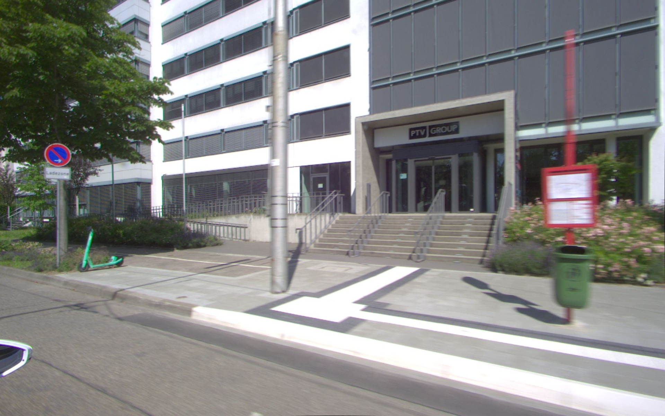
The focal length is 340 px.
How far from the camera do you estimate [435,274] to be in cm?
779

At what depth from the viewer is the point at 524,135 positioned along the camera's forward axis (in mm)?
13914

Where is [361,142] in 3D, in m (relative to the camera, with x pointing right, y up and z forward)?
(1.30, 3.12, 15.39)

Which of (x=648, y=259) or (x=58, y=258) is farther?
(x=58, y=258)

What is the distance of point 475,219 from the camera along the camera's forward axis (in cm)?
1112

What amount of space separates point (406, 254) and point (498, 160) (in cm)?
902

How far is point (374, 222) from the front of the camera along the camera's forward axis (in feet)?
41.6

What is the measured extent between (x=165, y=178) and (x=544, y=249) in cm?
2738

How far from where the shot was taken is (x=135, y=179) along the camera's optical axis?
88.4 ft

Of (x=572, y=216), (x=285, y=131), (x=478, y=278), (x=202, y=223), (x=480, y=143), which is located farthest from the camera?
(x=202, y=223)

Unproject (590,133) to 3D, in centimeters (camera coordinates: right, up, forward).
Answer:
(973, 292, 1284)

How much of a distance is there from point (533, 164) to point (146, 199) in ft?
90.8

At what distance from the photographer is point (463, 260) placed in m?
9.32

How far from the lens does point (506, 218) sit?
9.62 meters

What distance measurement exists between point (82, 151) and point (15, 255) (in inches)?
156

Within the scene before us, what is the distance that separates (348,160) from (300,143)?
357 centimetres

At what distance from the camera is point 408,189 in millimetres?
15262

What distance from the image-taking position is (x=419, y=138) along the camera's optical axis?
15166mm

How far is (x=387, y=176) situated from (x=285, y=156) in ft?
42.6

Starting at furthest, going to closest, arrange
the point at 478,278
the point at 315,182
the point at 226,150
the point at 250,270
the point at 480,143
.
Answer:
the point at 226,150, the point at 315,182, the point at 480,143, the point at 250,270, the point at 478,278

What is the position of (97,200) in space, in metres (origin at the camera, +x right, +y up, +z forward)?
(-21.29, 1.23, 30.73)

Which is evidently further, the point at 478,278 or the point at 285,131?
the point at 478,278

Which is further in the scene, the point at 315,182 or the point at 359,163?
the point at 315,182
